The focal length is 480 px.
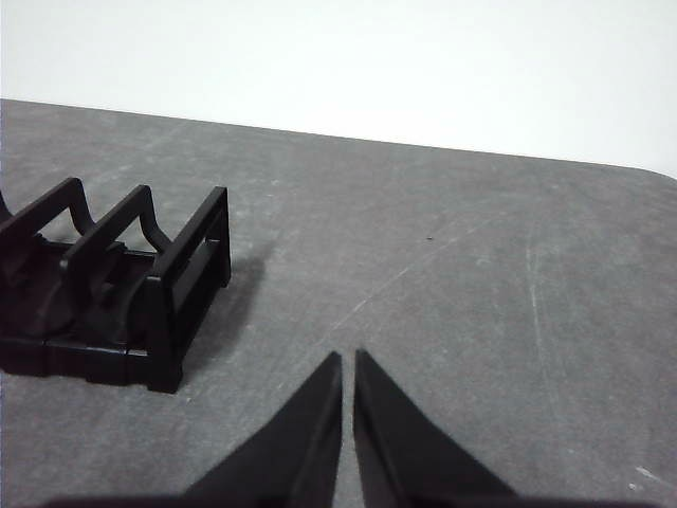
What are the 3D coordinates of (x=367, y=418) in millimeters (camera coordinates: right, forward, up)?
(4, 93, -32)

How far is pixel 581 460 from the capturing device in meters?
0.259

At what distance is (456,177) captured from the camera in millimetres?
616

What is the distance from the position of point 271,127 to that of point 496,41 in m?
0.338

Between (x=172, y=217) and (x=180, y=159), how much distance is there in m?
0.152

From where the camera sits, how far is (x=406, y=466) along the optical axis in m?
0.072

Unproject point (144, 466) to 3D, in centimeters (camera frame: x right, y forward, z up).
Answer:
(-9.9, 23.3, -10.4)

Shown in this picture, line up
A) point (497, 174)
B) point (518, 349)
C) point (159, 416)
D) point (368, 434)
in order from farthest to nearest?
point (497, 174)
point (518, 349)
point (159, 416)
point (368, 434)

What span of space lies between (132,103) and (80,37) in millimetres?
106

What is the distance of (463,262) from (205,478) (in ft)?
1.248

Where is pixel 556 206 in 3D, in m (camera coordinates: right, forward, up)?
(0.245, 0.559, 0.053)

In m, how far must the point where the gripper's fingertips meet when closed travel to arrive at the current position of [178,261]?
0.164

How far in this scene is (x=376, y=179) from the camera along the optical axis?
0.582 m

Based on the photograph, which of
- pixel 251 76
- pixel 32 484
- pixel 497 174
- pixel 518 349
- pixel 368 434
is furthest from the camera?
pixel 251 76

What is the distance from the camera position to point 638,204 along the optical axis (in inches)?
23.23

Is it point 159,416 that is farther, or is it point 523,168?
point 523,168

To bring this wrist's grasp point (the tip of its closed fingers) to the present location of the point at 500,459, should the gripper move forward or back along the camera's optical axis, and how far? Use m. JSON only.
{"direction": "forward", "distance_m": 0.132}

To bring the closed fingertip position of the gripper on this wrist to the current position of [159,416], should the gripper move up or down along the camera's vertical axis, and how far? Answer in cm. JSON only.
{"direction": "down", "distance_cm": 5.9}

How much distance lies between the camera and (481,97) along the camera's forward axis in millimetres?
682

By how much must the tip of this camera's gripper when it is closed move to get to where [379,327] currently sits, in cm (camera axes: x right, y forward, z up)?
(2.2, 21.8, -2.4)

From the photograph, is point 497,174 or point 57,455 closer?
point 57,455

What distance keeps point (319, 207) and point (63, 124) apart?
39.7cm

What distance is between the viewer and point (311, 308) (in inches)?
13.86

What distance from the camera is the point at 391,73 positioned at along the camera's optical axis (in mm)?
673

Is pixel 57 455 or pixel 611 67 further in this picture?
pixel 611 67

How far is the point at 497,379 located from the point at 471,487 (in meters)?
0.258

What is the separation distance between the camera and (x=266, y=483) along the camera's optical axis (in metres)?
0.069
